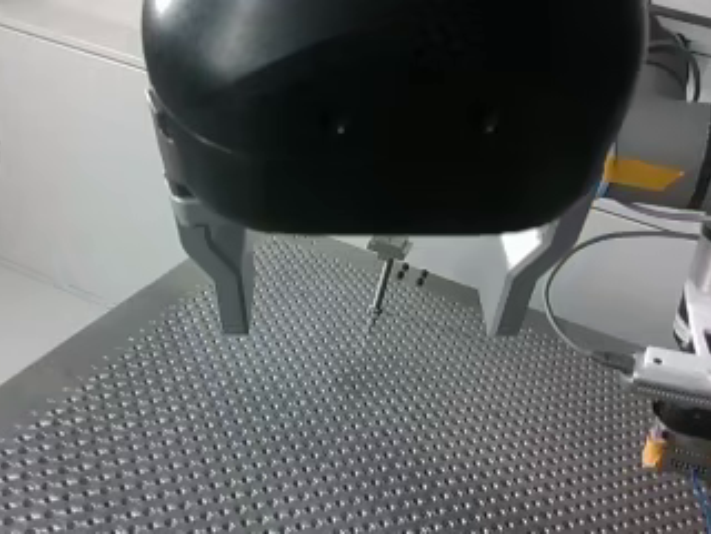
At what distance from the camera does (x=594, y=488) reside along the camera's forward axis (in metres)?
0.67

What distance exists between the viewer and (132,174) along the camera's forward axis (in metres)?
1.74

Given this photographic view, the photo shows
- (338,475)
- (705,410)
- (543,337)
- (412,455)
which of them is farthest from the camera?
(543,337)

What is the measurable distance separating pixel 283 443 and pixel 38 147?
150.7cm

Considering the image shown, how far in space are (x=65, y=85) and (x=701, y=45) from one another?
1.44m

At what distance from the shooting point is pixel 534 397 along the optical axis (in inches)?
30.70

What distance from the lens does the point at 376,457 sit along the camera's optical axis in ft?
2.07

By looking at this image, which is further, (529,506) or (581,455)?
(581,455)

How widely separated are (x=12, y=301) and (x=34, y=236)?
0.648 feet

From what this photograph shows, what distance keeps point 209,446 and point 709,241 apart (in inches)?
17.07

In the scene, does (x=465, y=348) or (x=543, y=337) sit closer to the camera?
(x=465, y=348)

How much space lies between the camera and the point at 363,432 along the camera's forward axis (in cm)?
65.8

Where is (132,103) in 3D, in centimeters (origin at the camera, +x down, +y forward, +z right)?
(-40.3, 165.5, -55.1)

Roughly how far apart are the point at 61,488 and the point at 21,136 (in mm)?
1548

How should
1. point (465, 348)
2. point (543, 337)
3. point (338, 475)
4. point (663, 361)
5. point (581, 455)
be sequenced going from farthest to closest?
1. point (543, 337)
2. point (465, 348)
3. point (581, 455)
4. point (338, 475)
5. point (663, 361)

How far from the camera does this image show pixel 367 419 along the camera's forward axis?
675 millimetres

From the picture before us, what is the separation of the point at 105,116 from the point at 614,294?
4.183ft

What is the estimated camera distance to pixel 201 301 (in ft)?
2.60

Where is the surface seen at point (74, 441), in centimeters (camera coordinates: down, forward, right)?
(14.9, 56.1, -23.9)

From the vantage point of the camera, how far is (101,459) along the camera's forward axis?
0.55 meters

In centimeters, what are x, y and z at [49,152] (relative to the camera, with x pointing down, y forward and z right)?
(-30.9, 179.8, -82.5)

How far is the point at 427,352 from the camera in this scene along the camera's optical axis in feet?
2.66

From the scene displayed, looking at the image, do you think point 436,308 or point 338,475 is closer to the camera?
point 338,475
